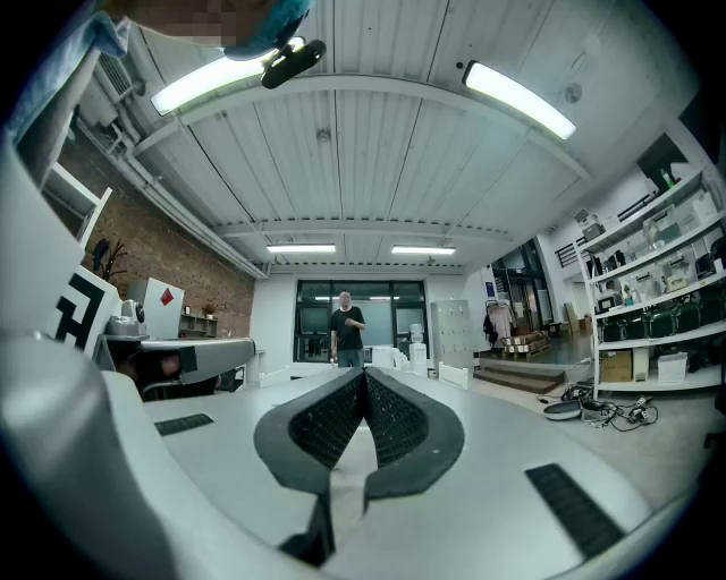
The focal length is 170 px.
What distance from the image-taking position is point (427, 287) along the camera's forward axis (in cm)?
453.1

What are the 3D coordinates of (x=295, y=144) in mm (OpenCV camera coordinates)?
(-719, -1443, 1397)

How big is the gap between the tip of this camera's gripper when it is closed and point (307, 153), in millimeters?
2120

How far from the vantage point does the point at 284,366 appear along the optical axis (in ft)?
12.248

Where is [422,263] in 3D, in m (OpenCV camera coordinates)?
(1.534, -0.576, 4.466)

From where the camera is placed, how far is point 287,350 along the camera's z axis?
3856mm

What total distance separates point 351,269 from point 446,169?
3.217m

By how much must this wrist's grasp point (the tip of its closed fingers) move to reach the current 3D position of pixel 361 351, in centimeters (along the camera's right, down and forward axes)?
(-5.7, 95.6, 236.3)

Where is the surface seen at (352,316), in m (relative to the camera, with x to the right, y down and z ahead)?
(-0.204, 0.490, 2.584)

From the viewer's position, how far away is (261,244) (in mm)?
3231

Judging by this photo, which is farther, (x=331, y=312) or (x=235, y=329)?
(x=331, y=312)

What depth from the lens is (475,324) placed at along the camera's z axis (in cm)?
426.2

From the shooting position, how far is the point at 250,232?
2505 mm

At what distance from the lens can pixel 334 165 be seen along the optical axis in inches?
67.13

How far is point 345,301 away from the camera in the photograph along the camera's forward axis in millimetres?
2641

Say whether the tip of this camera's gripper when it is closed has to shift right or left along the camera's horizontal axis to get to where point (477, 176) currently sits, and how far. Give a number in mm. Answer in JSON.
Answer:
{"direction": "right", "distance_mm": 1408}

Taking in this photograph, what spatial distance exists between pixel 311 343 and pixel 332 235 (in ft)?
9.462

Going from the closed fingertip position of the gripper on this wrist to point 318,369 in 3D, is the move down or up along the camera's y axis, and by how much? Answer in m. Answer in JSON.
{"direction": "down", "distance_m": 2.008}

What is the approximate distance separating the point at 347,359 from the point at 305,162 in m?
2.620

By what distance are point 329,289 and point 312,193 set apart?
9.632 ft

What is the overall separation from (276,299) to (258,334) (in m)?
1.026

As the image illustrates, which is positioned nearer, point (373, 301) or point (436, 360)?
point (436, 360)

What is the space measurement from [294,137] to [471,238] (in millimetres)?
3094

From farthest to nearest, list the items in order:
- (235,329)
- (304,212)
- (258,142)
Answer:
1. (235,329)
2. (304,212)
3. (258,142)

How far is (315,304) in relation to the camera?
14.897 ft

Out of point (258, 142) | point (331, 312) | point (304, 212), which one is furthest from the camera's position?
point (331, 312)

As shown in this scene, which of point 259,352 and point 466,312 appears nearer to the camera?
point 259,352
